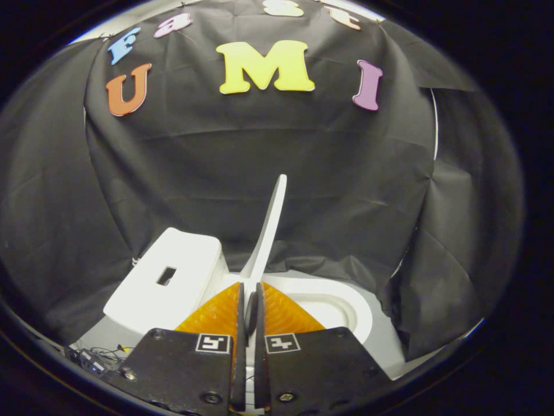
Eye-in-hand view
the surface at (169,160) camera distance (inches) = 34.0
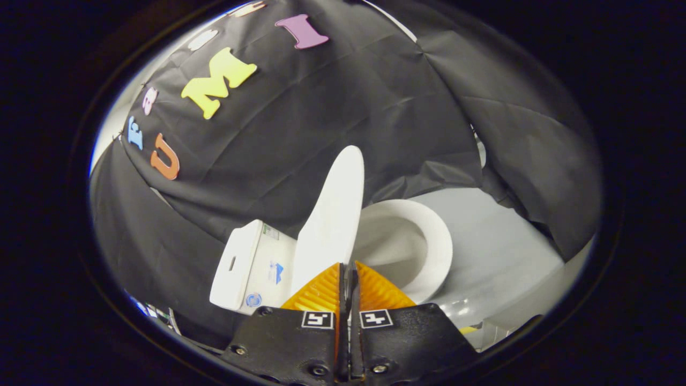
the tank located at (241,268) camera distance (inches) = 14.3
